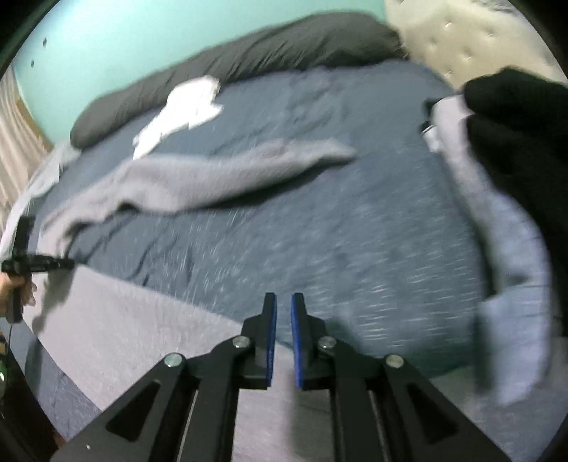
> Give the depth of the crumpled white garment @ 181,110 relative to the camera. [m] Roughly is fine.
about 0.59 m
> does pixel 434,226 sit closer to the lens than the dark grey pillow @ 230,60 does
yes
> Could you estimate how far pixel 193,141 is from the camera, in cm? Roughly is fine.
about 44 cm
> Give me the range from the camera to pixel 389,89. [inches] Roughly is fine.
about 17 in
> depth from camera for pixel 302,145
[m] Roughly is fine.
about 0.30 m
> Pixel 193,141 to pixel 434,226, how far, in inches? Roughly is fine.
about 20 in
